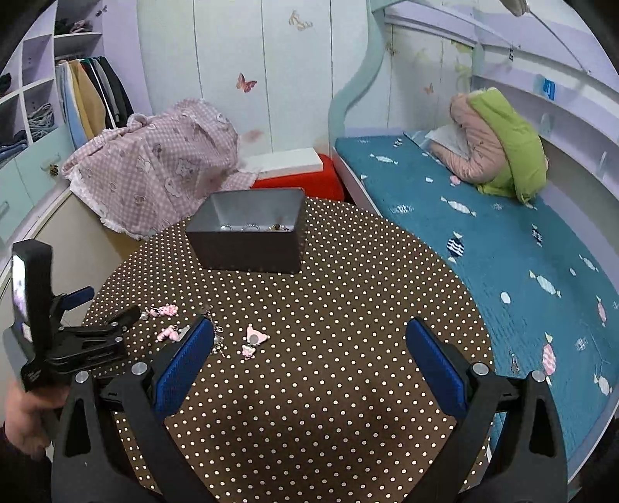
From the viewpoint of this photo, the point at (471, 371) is 61 millimetres away.
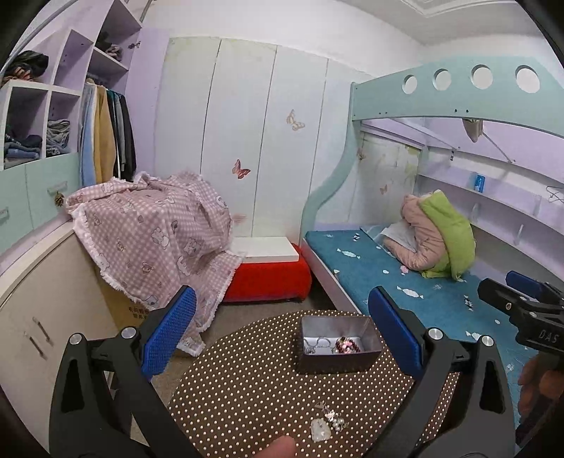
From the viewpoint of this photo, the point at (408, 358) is 63 millimetres away.
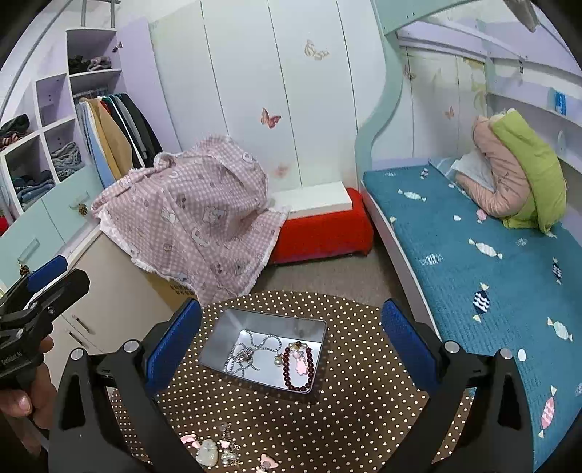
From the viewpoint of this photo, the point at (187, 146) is 1294 millimetres away.
